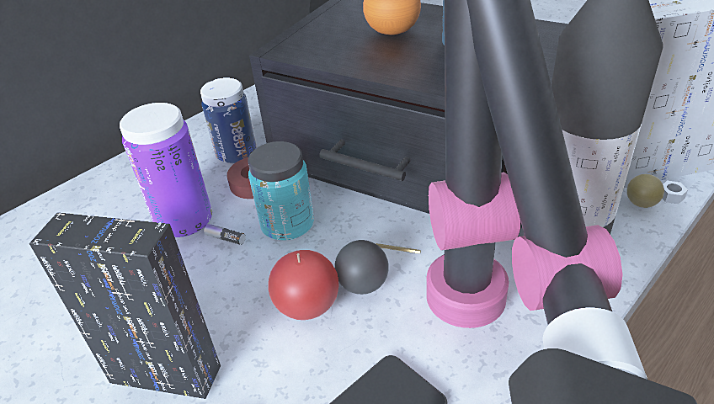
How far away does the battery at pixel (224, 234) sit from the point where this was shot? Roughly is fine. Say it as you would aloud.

twenty-eight inches

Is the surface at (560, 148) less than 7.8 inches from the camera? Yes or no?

no

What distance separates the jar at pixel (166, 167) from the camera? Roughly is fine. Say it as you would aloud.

twenty-six inches

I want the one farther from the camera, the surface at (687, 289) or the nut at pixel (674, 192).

the surface at (687, 289)

